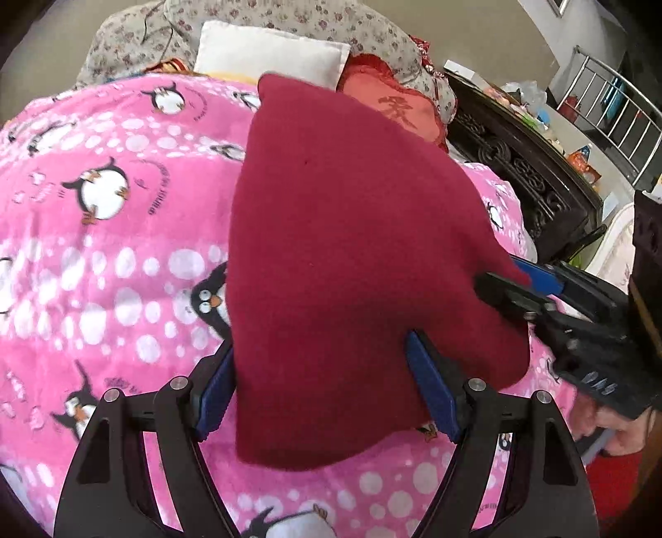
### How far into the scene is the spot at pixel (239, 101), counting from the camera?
The distance between the lens and the spot at pixel (239, 101) is 9.5in.

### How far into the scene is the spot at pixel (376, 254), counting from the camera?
The distance between the lens and the spot at pixel (376, 254) is 4.4in.

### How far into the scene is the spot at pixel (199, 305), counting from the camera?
The distance between the lens and the spot at pixel (199, 305) is 4.7in.

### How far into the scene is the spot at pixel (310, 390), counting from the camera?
The distance between the lens and the spot at pixel (310, 390) is 3.9in.

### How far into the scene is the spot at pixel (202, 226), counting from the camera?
The distance between the lens and the spot at pixel (202, 226) is 4.9in.

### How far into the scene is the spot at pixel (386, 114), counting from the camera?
The distance between the lens and the spot at pixel (386, 114) is 23.9in.

